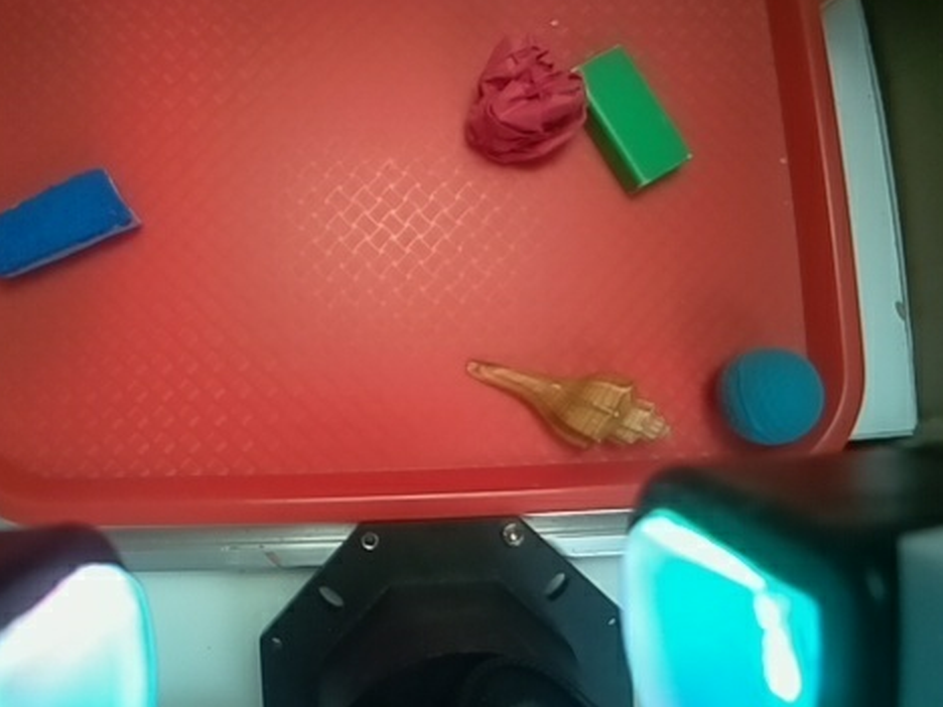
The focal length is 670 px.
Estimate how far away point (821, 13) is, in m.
0.294
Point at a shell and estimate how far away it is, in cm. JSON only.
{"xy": [581, 405], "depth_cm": 26.8}
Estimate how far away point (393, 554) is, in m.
0.273
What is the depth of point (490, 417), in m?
0.293
